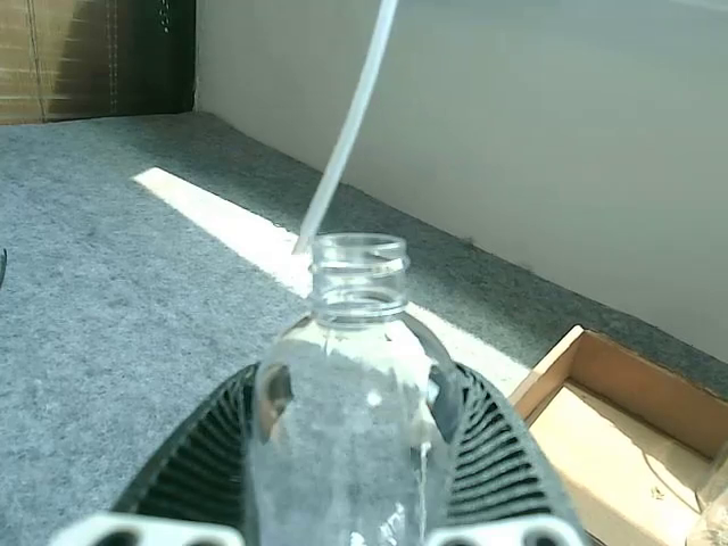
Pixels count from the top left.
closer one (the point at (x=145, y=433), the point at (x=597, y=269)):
The point at (x=145, y=433)
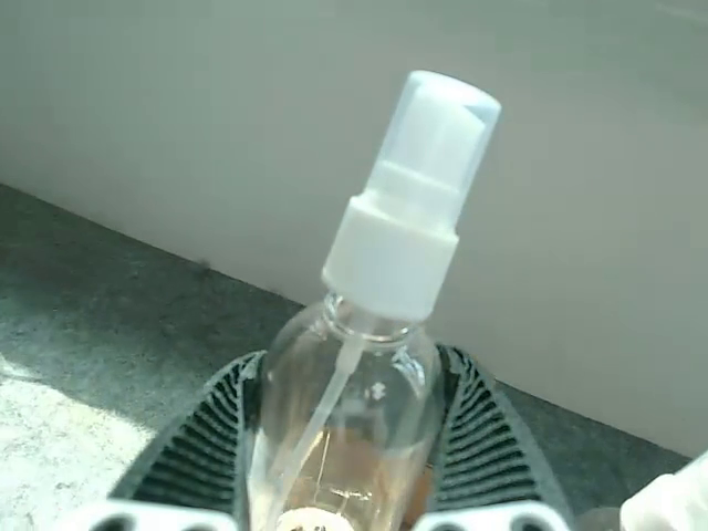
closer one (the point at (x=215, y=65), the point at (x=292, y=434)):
The point at (x=292, y=434)
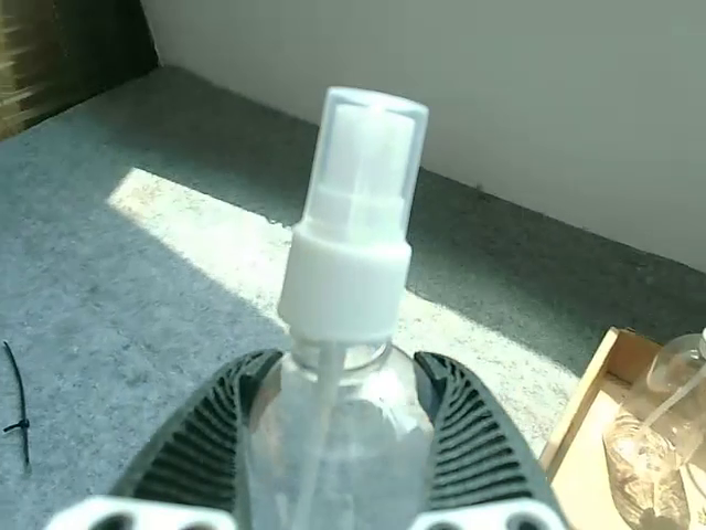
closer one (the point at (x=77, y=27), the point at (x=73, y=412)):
The point at (x=73, y=412)
